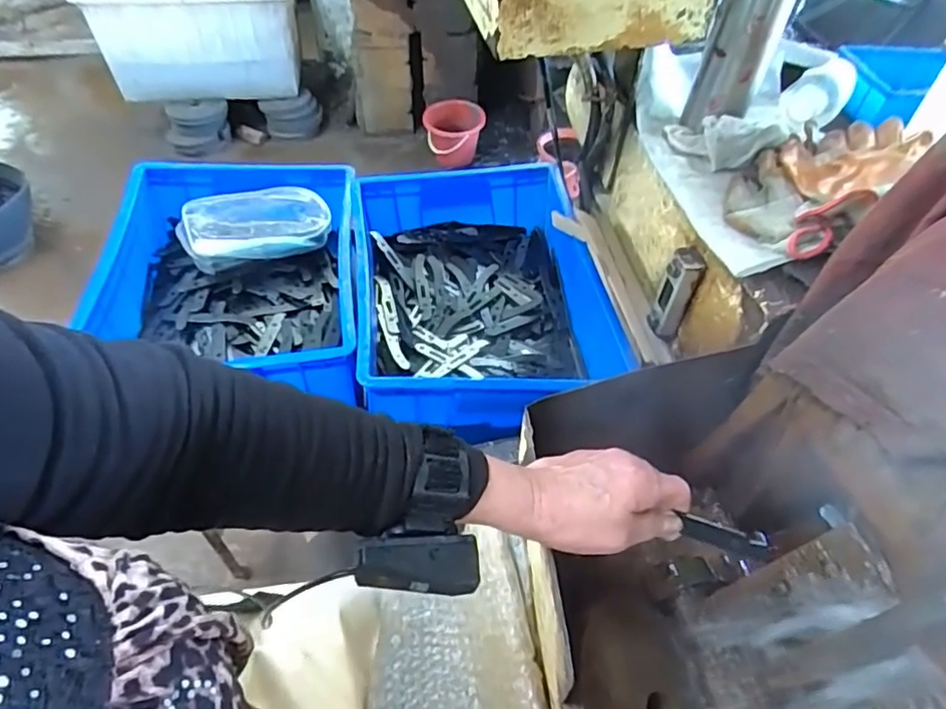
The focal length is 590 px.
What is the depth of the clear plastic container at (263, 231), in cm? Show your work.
Endpoints: (179, 241), (329, 208)
Physical size ≈ 21.6 cm
Size in pixels = sqrt((329 - 179)^2 + (241 - 208)^2) = 154 px
Depth = focal length * physical size / size in pixels = 590 * 21.6 / 154 = 82.8 cm
